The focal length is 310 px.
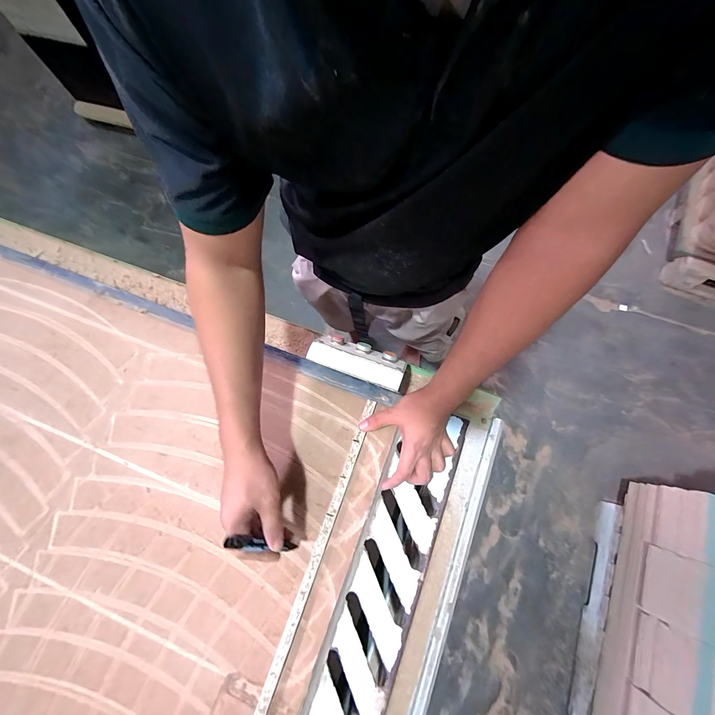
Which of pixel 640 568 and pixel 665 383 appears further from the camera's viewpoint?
pixel 665 383

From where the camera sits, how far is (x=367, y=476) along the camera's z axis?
0.511m

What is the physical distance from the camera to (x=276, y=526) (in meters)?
0.413

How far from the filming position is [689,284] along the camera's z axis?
1385mm

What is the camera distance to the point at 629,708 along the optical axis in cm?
90.0

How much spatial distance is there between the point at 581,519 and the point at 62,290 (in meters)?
1.799

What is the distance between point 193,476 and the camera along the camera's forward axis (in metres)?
0.515

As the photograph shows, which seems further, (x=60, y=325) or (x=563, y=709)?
(x=563, y=709)

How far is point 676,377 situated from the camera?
1363 mm

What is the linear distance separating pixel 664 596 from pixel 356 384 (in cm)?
117.5

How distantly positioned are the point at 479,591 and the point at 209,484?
4.103 ft

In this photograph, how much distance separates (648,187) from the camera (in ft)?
0.715

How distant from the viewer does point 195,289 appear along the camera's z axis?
0.377 metres

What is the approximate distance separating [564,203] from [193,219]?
1.094 feet

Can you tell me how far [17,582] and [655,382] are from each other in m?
2.055

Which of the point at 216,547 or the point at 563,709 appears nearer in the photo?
the point at 216,547

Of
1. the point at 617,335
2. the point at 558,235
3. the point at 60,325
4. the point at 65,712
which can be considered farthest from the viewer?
the point at 617,335

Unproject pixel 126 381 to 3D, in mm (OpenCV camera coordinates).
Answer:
(-425, 44, 570)

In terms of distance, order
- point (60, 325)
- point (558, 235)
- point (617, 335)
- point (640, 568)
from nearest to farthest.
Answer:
point (558, 235), point (60, 325), point (640, 568), point (617, 335)

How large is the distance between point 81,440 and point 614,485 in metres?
1.698

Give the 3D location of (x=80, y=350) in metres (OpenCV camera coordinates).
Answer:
(-0.529, -0.013, 0.595)

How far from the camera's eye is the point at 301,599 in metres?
0.459

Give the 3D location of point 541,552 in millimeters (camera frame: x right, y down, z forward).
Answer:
(719, 761, 1213)
